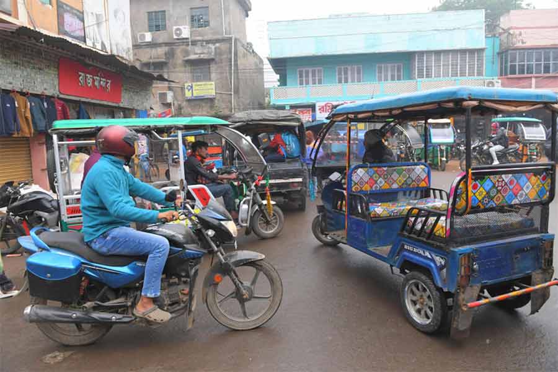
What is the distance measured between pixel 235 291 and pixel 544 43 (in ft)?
93.8

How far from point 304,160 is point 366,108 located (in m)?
5.68

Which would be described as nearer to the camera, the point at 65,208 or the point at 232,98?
the point at 65,208

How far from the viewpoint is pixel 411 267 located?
4.00 m

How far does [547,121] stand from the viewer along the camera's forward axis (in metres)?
22.4

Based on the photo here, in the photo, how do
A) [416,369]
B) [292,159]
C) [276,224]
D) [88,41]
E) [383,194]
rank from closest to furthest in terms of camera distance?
[416,369], [383,194], [276,224], [292,159], [88,41]

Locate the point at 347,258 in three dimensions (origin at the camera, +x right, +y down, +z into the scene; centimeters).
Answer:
(97, 103, 592)

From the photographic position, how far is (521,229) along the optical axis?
3.85 metres

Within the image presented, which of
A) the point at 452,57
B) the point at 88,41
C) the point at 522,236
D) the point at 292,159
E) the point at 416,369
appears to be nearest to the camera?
the point at 416,369

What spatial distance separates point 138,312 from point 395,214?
10.3ft

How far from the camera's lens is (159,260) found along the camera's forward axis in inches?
128

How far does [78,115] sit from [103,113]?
6.98 ft

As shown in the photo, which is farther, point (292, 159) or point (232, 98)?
point (232, 98)

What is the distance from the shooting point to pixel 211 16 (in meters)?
26.3

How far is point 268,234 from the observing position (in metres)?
7.25

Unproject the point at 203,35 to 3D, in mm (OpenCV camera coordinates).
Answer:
(-4808, -9517, 26516)

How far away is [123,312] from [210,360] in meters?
0.81

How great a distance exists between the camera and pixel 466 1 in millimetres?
38844

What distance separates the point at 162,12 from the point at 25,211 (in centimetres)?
2415

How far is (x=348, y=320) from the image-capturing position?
13.0ft

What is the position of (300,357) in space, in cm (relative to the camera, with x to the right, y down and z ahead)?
(17, 136, 333)

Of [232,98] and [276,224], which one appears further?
[232,98]

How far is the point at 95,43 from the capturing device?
13.0 m
